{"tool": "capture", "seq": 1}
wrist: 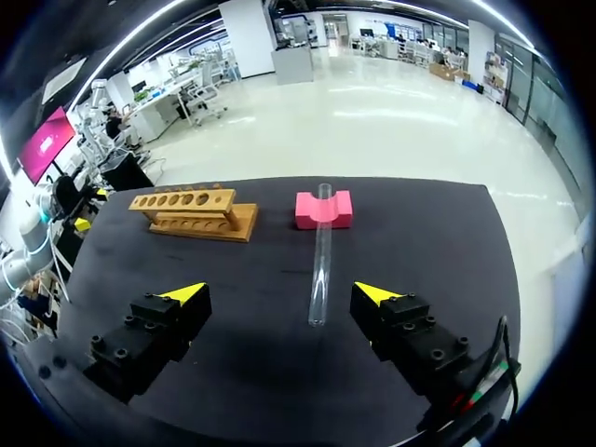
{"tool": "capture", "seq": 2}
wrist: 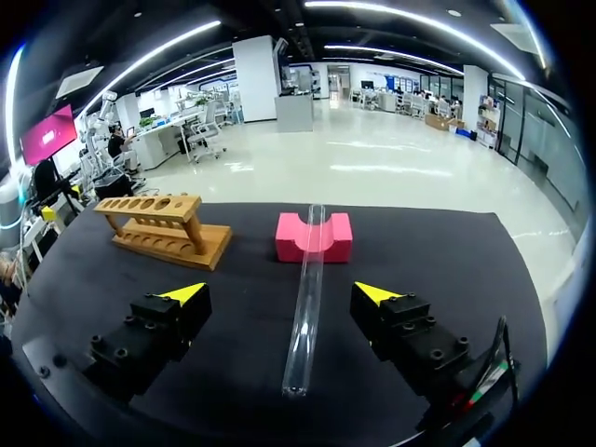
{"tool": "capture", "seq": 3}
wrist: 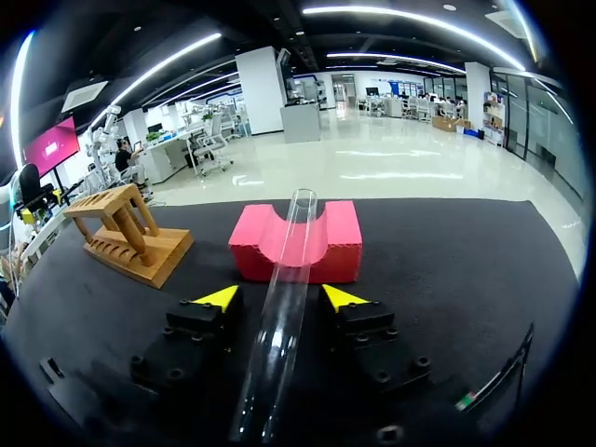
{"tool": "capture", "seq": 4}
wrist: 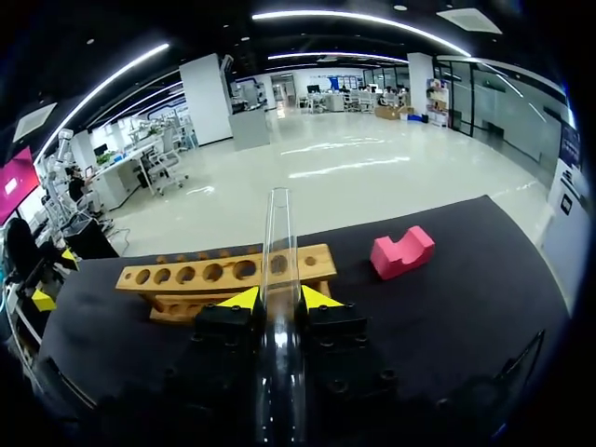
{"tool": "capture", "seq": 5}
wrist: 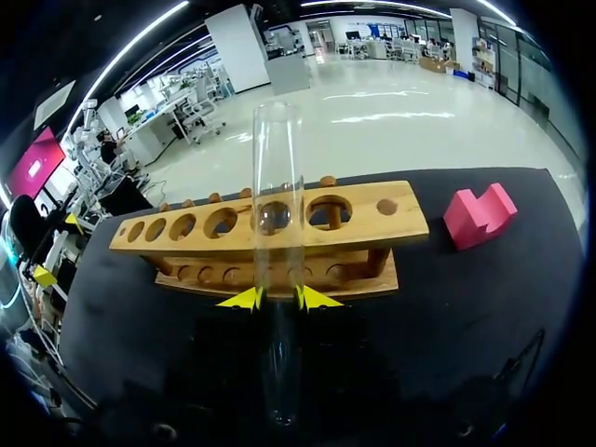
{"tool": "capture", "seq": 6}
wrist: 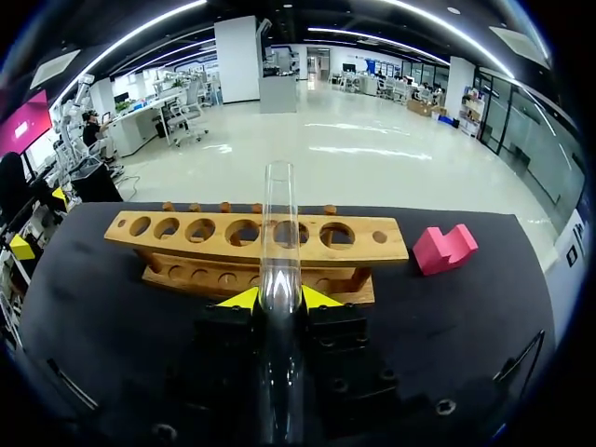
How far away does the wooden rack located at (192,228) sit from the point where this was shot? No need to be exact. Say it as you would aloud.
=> five inches
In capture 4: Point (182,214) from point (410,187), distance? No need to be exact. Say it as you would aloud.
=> one hundred inches
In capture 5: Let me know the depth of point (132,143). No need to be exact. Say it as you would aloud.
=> ninety-seven inches
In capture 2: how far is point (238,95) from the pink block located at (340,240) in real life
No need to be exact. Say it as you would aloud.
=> two hundred seventeen inches
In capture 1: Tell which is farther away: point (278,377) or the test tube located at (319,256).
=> the test tube located at (319,256)
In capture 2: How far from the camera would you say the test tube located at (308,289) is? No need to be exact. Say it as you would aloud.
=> seven inches
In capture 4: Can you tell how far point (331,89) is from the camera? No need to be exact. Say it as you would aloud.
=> two hundred nineteen inches
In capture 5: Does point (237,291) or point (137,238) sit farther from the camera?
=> point (237,291)
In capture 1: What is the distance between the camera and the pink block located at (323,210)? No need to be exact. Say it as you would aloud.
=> eleven inches
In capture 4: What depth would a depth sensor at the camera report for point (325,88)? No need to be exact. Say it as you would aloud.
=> two hundred nineteen inches
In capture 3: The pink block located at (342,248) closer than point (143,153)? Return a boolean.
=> true
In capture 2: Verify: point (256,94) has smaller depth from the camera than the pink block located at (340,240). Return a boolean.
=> false
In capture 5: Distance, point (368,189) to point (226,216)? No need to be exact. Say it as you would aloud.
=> three inches
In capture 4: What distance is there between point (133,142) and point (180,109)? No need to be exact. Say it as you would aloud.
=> seventy-five inches
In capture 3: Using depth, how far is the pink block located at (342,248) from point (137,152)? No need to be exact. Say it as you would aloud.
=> one hundred sixty-two inches
